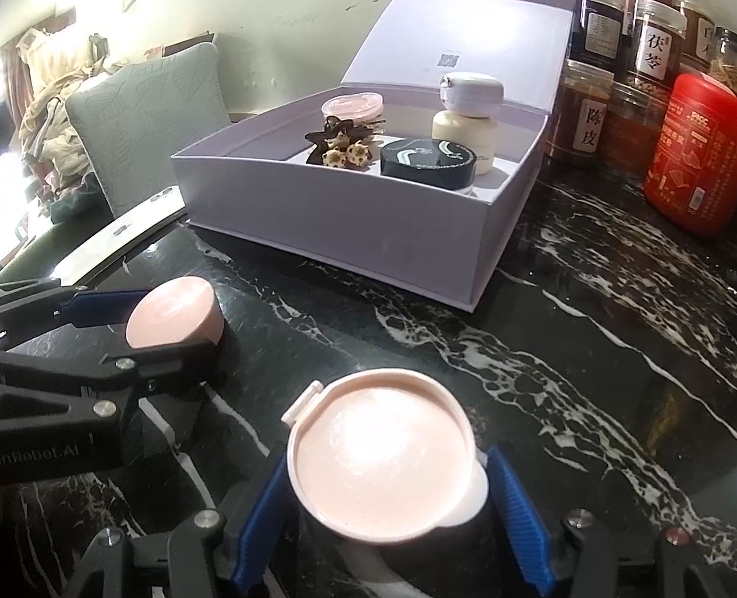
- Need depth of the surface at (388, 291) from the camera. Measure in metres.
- Around 0.184 meters.
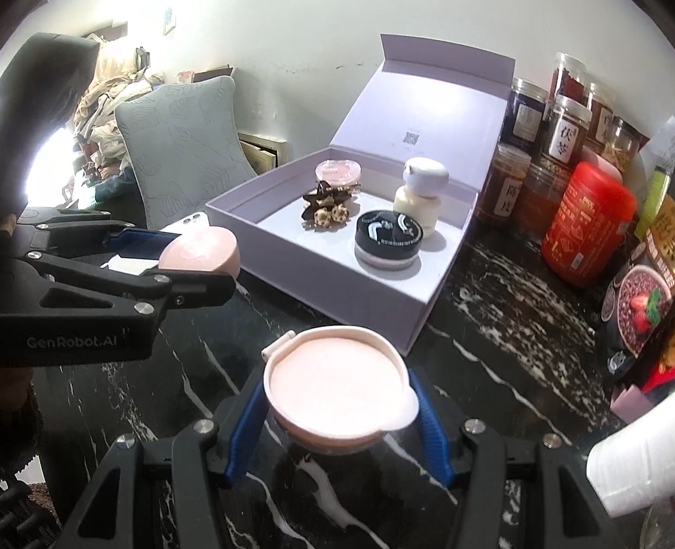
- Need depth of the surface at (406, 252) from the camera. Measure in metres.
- Around 0.257 meters.
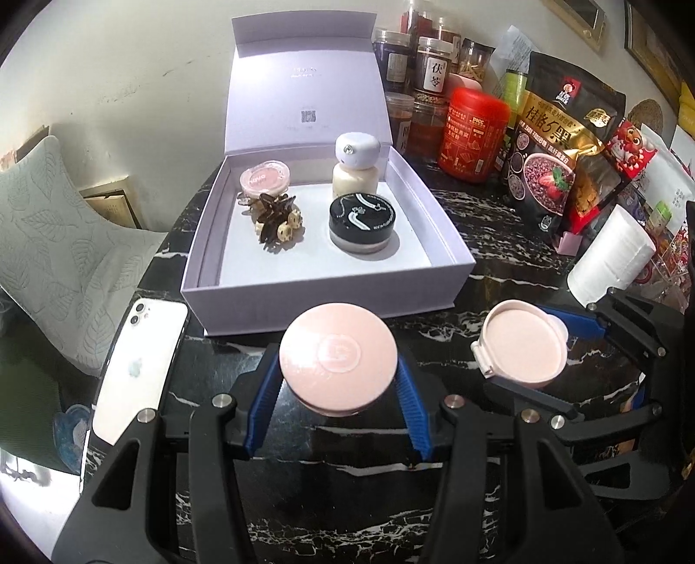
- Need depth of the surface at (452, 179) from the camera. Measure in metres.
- Around 0.401 meters.
